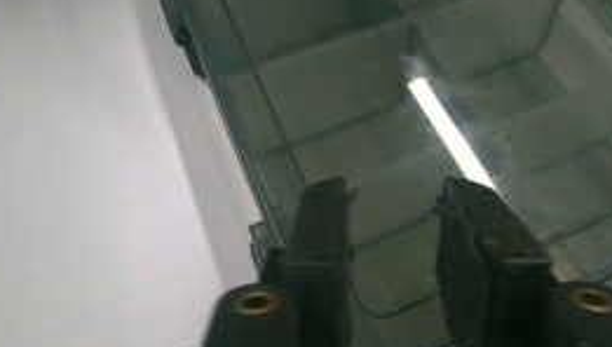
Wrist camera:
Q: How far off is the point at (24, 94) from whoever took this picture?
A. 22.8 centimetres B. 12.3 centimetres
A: A. 22.8 centimetres
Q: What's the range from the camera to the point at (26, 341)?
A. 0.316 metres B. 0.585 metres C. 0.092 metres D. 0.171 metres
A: D. 0.171 metres
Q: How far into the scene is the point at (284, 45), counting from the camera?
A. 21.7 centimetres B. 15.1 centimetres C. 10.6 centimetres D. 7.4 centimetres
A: A. 21.7 centimetres
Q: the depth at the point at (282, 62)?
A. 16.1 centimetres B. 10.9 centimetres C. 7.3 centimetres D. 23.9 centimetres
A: A. 16.1 centimetres
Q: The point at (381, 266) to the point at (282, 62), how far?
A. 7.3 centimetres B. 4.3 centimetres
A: A. 7.3 centimetres
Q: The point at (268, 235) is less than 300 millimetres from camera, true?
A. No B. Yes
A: B. Yes
